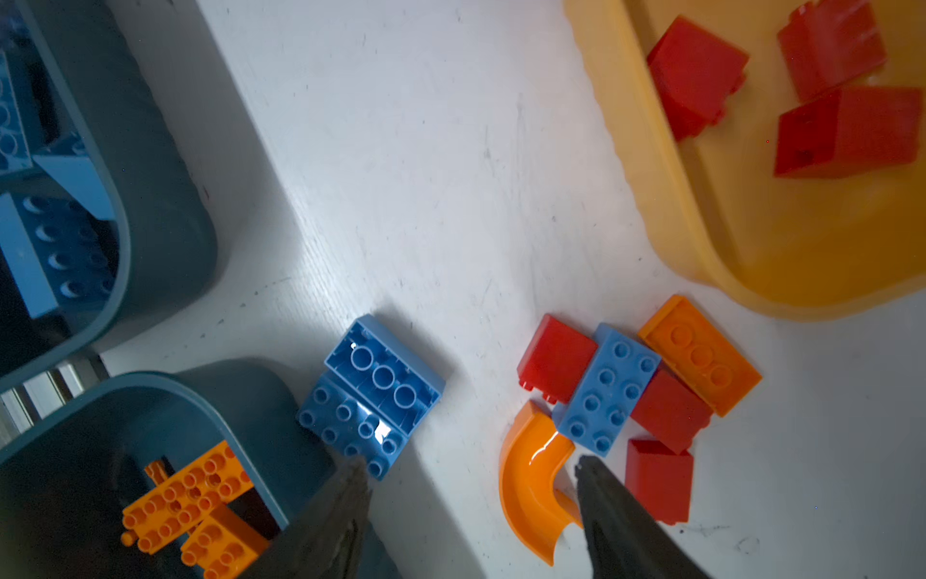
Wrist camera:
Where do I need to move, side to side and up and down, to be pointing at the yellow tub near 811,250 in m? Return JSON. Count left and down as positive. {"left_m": -0.191, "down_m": -0.024}
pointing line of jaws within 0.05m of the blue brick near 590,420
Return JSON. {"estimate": false}
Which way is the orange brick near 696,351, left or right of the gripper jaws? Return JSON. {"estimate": "right"}
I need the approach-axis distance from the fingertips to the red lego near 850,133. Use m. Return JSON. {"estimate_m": 0.102}
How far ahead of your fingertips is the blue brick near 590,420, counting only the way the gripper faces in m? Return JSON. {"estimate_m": 0.071}
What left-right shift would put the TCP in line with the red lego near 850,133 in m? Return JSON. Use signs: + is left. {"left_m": -0.181}
